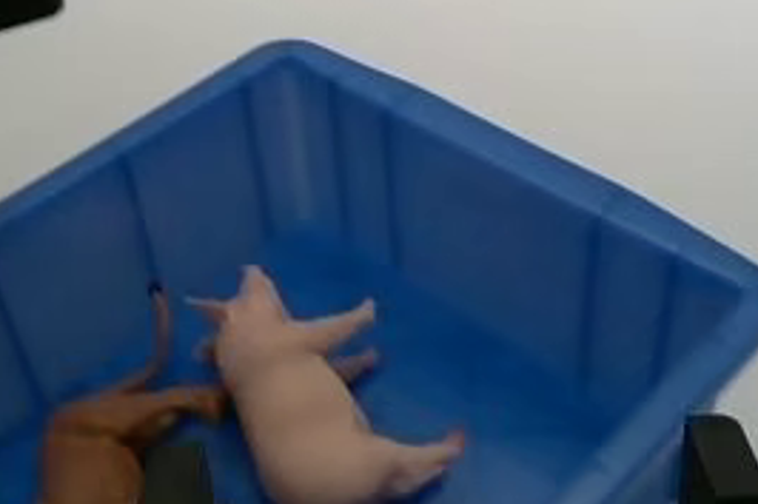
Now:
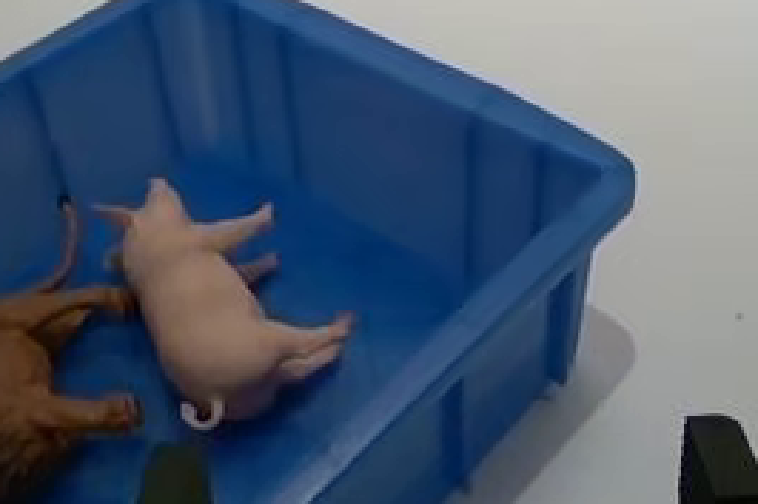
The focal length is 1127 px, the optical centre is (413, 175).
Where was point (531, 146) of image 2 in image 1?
[662, 256]
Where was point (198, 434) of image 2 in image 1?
out of view
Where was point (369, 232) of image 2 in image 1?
[471, 323]
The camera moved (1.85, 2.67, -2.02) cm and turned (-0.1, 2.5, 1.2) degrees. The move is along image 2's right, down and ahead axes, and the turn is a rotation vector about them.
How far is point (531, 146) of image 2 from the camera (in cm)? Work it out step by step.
In image 1: (662, 256)
Lens distortion: small
Corrected for the turn = (662, 256) rotated by (0.1, -2.5, -1.2) degrees = (612, 249)
Parallax in y = 249 - 146 = 103 px
Pixels from centre = 249 - 175 = 74 px
Depth = (focal length × move down - pixels from centre × move ahead) / parallax = (1127 × 2.67 - 74 × (-2.02)) / 103 = (3009.09 - (-149.48)) / 103 = 3158.57 / 103 = 30.7 cm
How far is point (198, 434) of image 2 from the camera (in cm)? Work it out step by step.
In image 1: out of view, so can't triangulate
Estimated depth ≈ 31.5 cm
